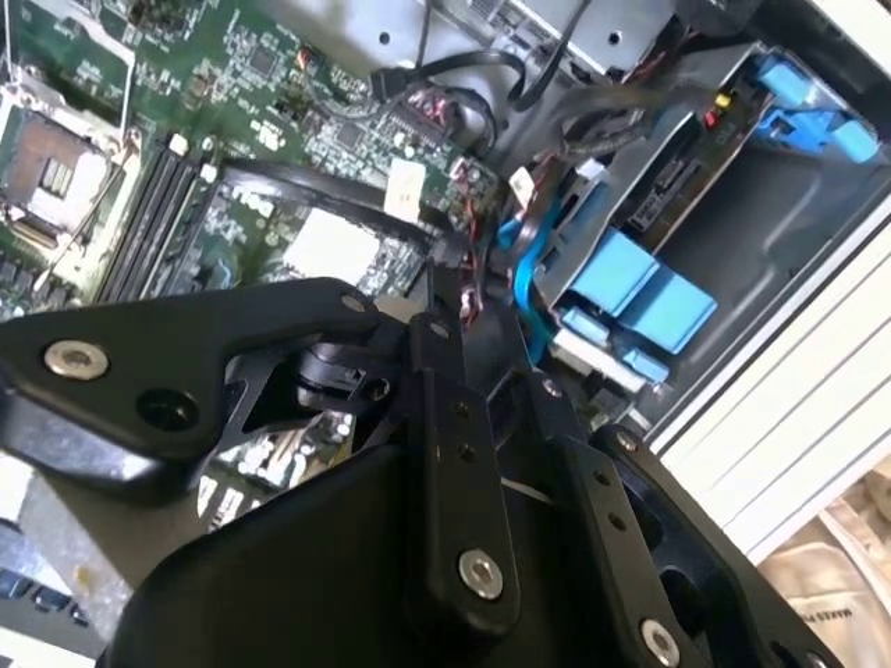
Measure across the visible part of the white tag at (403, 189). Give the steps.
Actual size ≈ 1.3 cm
Edges: (387, 187), (421, 193)
Size in the image = sqrt((421 - 387)^2 + (193 - 187)^2) = 35 px
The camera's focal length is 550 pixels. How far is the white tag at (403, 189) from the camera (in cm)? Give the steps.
Distance from the camera = focal length * actual size / size in the image = 550 * 1.3 / 35 = 20.4 cm
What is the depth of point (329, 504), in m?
0.07
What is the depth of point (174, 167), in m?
0.31
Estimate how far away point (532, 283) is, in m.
0.26
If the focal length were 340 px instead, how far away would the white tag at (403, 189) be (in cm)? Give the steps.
Distance from the camera = focal length * actual size / size in the image = 340 * 1.3 / 35 = 12.6 cm
